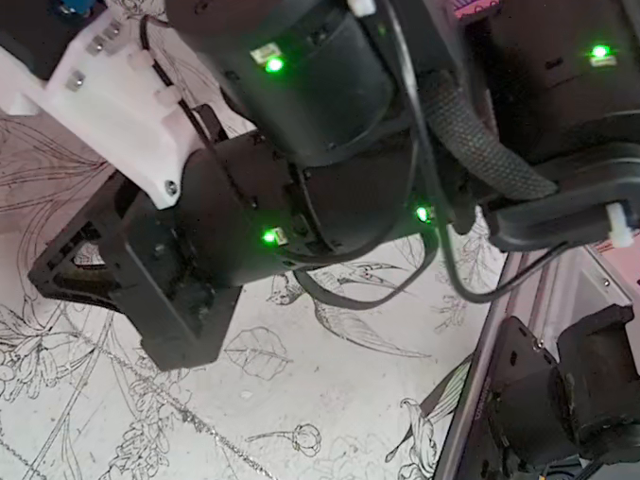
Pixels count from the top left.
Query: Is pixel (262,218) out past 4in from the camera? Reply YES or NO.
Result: YES
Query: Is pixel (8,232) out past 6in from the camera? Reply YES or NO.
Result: YES
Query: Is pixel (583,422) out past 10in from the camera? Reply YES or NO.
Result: YES
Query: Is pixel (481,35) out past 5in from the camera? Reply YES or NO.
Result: YES
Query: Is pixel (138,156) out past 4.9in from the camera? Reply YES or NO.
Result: YES
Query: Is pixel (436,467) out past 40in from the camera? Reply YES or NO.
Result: NO
